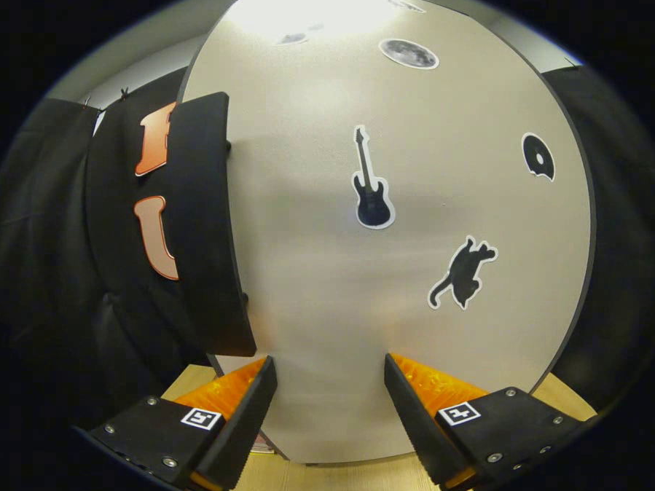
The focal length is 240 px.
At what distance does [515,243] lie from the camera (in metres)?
0.120

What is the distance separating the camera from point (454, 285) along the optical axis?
4.83 inches

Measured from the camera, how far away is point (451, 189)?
11.6 centimetres

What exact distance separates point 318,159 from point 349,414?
0.201 metres

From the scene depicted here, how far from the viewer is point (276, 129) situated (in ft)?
0.372

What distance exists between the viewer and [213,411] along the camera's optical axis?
62 mm

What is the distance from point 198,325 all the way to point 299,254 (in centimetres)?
6.8

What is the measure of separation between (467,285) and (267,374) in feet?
0.435

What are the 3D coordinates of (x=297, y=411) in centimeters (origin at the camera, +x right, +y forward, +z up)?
(-2.3, 13.7, -14.6)

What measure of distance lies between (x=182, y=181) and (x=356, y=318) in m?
0.120

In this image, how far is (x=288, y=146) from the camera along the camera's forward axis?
0.375 feet

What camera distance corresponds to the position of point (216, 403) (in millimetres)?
69

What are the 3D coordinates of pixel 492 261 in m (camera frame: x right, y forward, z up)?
(0.104, 0.121, -0.011)

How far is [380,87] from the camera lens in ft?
0.359

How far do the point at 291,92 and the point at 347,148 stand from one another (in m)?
0.056

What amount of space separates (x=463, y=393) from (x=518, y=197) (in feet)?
0.457

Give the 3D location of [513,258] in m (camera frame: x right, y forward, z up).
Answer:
(0.125, 0.121, -0.009)

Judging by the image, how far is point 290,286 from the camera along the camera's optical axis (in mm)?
123
